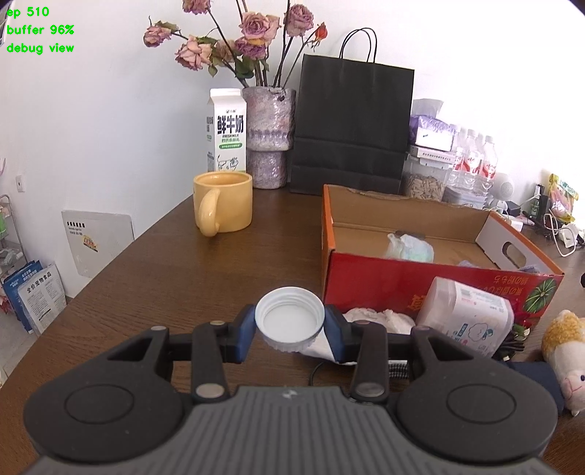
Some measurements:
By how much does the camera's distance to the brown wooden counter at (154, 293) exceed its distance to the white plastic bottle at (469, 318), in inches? approximately 3.5 inches
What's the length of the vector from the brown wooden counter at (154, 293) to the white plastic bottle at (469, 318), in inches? approximately 12.2 inches
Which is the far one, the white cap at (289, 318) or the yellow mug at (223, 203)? the yellow mug
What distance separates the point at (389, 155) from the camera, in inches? approximately 22.0 inches
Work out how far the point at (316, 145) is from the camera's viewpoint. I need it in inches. approximately 22.6 inches
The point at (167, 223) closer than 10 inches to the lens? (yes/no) no
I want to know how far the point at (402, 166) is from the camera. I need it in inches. approximately 22.2 inches
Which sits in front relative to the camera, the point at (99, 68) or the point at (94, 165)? the point at (99, 68)
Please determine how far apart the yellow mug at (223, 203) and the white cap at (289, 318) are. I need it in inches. approximately 11.1 inches
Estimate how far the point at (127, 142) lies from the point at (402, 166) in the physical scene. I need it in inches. approximately 31.3 inches
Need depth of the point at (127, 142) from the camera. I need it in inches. approximately 27.9 inches
